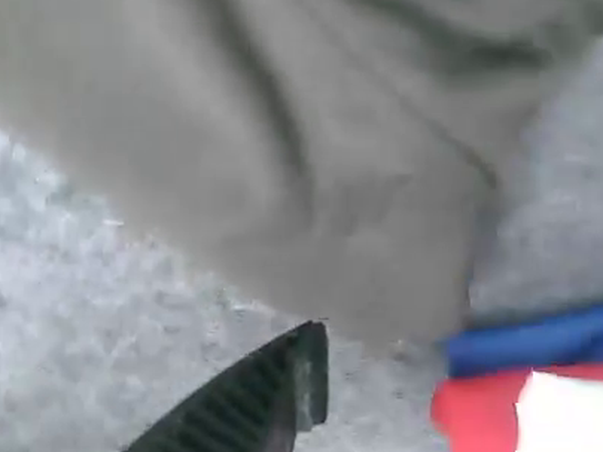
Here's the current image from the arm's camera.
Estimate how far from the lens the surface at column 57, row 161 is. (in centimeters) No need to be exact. Looks like 20 cm.
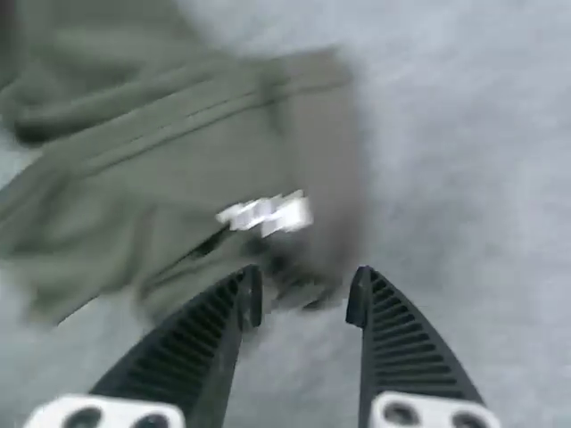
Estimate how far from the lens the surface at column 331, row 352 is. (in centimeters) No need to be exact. Looks like 28 cm.
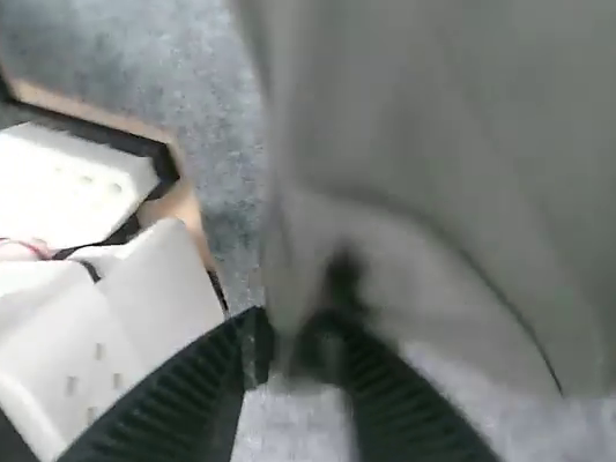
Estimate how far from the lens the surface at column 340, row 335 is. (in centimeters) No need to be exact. Looks like 12 cm.
